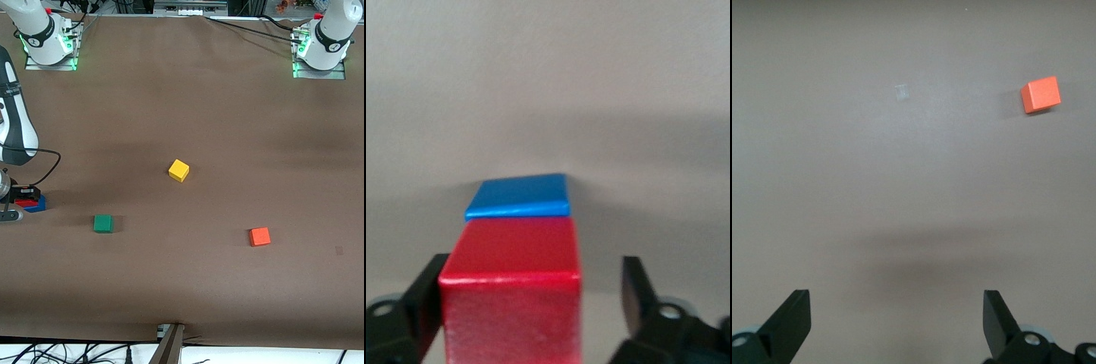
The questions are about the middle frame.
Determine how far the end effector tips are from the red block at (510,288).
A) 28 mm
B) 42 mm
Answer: B) 42 mm
